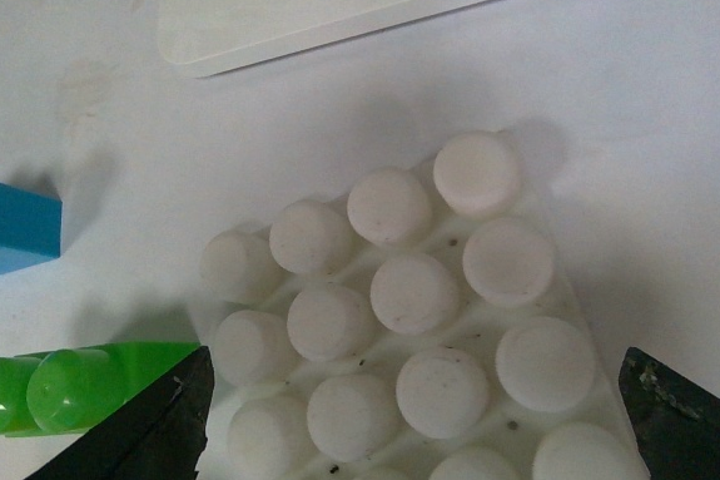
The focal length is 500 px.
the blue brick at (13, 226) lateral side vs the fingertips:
left
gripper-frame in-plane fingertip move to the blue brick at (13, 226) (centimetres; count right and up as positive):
[-16.6, -3.2]
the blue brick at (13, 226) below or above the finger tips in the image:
above
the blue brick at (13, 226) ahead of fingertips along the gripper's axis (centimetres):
11.9
